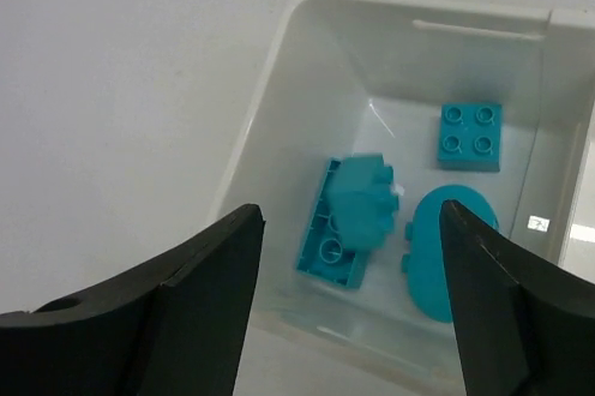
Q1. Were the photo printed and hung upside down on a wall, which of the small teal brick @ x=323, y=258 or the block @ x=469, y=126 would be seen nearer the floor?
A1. the block

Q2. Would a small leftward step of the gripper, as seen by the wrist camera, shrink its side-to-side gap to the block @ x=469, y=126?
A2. no

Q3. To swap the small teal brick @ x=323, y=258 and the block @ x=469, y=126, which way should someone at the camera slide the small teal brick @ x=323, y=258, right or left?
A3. right

